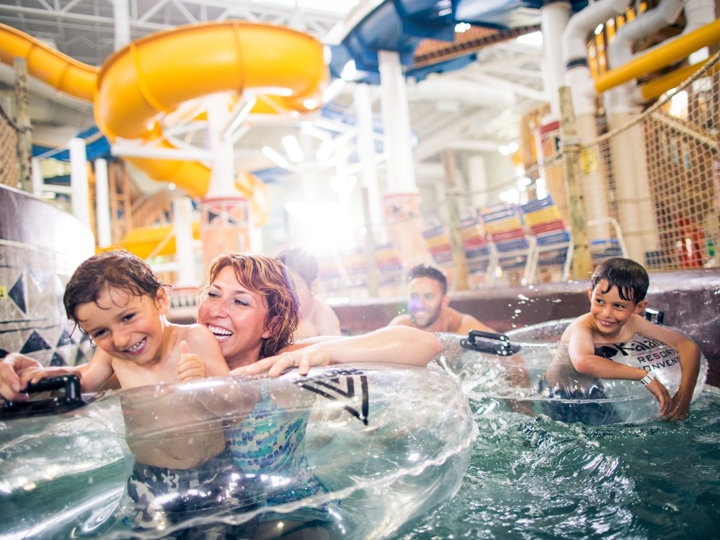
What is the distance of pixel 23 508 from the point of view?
1512mm

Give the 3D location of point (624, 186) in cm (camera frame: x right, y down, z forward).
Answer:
(383, -121, 701)

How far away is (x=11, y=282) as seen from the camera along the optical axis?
2.36 m

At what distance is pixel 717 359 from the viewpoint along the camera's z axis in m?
2.53

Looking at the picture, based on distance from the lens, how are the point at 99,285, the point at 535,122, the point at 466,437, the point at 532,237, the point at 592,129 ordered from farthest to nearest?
the point at 535,122 → the point at 592,129 → the point at 532,237 → the point at 466,437 → the point at 99,285

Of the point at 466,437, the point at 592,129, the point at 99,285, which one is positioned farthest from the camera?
the point at 592,129

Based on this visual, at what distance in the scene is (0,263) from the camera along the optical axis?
230cm

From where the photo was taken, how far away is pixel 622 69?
6.79 m

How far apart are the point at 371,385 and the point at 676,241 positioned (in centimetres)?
630

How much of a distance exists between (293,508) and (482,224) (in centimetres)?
527

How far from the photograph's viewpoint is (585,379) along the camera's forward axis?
2.26 meters

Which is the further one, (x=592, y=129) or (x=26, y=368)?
(x=592, y=129)

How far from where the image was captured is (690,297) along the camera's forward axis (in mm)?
2727

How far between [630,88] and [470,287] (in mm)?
4123

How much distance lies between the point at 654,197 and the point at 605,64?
4.51 meters

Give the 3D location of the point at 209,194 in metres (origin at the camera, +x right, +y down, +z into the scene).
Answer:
(-2.54, -1.28, 8.40)

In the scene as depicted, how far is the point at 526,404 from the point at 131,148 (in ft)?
26.0

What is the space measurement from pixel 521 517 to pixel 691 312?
196 cm

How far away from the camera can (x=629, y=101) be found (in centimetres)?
745

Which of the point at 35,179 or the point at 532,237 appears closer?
the point at 532,237

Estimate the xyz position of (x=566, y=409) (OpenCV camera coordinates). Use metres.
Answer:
(0.99, 0.67, 2.32)

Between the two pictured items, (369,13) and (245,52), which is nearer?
(245,52)

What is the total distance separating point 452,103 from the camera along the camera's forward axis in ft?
45.5
